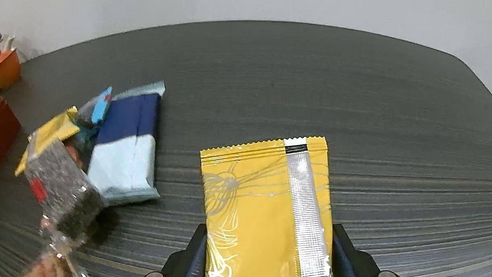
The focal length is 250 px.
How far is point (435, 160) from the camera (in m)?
0.192
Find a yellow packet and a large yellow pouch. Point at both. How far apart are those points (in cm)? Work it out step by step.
Yellow packet: pixel (60, 127), depth: about 16.5 cm
Large yellow pouch: pixel (265, 191), depth: about 11.1 cm
Difference across the image: about 19.2 cm
Depth difference = 16.5 - 11.1 = 5.4 cm
Total distance = sqrt(difference across the image^2 + depth difference^2) = sqrt(19.2^2 + 5.4^2) = 19.9 cm
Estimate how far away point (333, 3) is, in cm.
33.3
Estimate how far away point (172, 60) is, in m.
0.278
